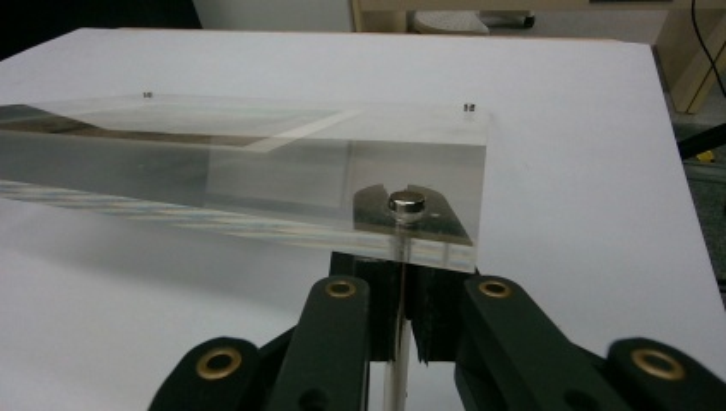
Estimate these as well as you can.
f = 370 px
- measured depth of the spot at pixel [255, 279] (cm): 19
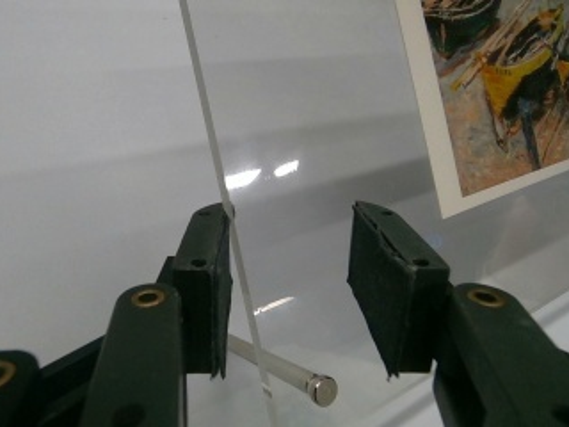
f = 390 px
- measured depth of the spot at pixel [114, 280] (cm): 16
